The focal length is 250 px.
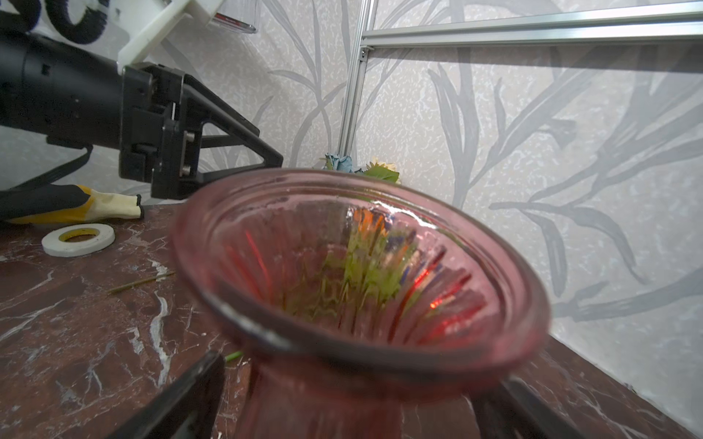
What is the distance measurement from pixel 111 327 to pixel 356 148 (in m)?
0.659

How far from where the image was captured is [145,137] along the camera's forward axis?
0.508ft

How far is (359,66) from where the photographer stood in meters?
0.686

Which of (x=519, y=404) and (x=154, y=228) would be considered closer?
(x=519, y=404)

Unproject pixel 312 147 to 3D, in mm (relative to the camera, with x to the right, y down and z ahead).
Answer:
(-89, -204, 735)

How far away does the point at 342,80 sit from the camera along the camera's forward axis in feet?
2.303

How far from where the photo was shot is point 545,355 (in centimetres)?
34.2

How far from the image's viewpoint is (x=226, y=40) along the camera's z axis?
0.522 metres

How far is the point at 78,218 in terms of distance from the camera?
38.7cm

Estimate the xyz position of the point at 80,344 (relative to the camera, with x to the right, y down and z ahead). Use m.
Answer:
(-0.259, 0.113, 0.242)

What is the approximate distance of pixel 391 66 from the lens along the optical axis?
0.623m

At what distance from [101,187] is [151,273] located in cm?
31.2

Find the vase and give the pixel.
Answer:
(353,406)

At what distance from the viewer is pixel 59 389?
0.208 metres

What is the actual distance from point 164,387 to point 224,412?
0.061 m

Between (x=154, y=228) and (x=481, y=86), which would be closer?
(x=154, y=228)

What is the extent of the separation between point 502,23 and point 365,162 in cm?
41.2

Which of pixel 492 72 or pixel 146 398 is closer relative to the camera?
pixel 146 398
